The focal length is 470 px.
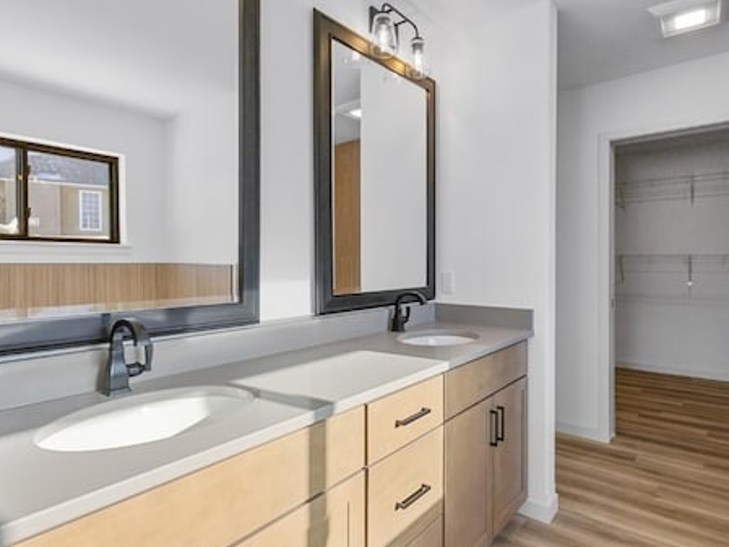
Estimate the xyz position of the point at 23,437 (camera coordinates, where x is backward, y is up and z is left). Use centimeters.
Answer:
(-93, -30, 62)

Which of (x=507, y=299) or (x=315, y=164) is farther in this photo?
(x=507, y=299)

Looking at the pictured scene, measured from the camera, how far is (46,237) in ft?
3.85

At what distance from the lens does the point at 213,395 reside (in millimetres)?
1276

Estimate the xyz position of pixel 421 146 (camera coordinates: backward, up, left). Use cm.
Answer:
(-243, 66, -30)

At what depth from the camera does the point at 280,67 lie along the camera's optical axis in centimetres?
171

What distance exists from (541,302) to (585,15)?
1449 mm

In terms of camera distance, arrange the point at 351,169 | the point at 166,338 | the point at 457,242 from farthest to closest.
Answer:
the point at 457,242
the point at 351,169
the point at 166,338

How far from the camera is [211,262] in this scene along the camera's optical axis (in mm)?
1516

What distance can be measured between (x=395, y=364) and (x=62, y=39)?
124cm

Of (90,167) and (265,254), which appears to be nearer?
(90,167)

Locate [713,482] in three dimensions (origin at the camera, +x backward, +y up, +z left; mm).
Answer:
(-2379, -1118, -1866)

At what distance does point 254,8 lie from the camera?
1592mm

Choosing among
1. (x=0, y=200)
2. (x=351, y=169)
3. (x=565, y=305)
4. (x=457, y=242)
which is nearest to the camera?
(x=0, y=200)

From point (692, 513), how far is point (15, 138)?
2899 millimetres

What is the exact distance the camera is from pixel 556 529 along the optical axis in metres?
2.05

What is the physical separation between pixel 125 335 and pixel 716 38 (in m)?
3.08

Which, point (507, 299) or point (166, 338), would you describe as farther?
point (507, 299)

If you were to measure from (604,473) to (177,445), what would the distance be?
2.49 meters

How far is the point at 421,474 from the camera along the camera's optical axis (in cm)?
143

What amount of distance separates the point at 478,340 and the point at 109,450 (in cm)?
145

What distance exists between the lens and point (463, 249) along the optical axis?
2.45 m

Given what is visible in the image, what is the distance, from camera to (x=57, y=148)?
3.99 ft
